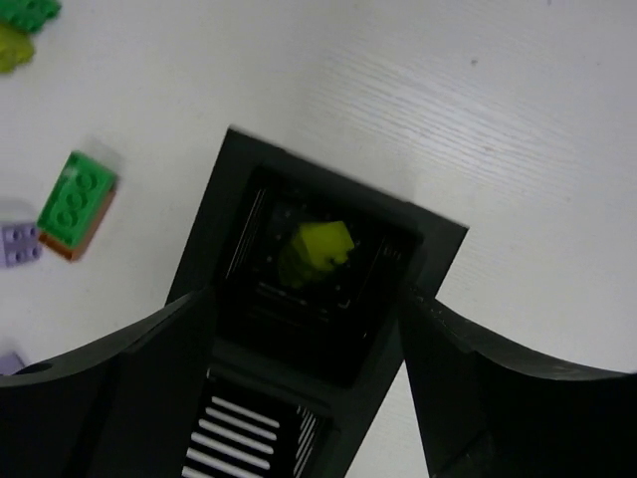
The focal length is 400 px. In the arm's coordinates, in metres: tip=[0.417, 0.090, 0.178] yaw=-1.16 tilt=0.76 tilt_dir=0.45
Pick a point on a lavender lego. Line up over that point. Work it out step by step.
Lavender lego: at (21, 248)
Spot straight below the gripper: (320, 254)
Error right in the picture ≈ -0.225 m
Error up in the picture ≈ 0.001 m
Picture right, in the arm's axes = (cos(yaw), sin(yaw)) = (cos(-1.16), sin(-1.16)) = (0.399, -0.917)
Picture up, in the arm's axes = (-sin(yaw), cos(yaw)) = (0.917, 0.399)
Move = error right × picture right + error up × picture up = -0.225 × (0.399, -0.917) + 0.001 × (0.917, 0.399) = (-0.089, 0.207) m
Target = tip + move = (0.417, 0.090) + (-0.089, 0.207) = (0.328, 0.297) m
Length of the move = √((-0.089)² + 0.207²) = 0.225 m
Lined up to begin with (within 0.02 m)? 0.225 ≥ 0.02, so no
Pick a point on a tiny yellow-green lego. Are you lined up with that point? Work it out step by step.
Tiny yellow-green lego: at (319, 246)
Spot straight below the gripper: (320, 254)
Error right in the picture ≈ 0.000 m
Error up in the picture ≈ 0.004 m
Picture right, in the arm's axes = (cos(yaw), sin(yaw)) = (cos(-1.16), sin(-1.16)) = (0.399, -0.917)
Picture up, in the arm's axes = (-sin(yaw), cos(yaw)) = (0.917, 0.399)
Move = error right × picture right + error up × picture up = 0.000 × (0.399, -0.917) + 0.004 × (0.917, 0.399) = (0.004, 0.002) m
Target = tip + move = (0.417, 0.090) + (0.004, 0.002) = (0.421, 0.092) m
Length of the move = √(0.004² + 0.002²) = 0.004 m
Lined up (within 0.02 m)? 0.004 < 0.02, so yes
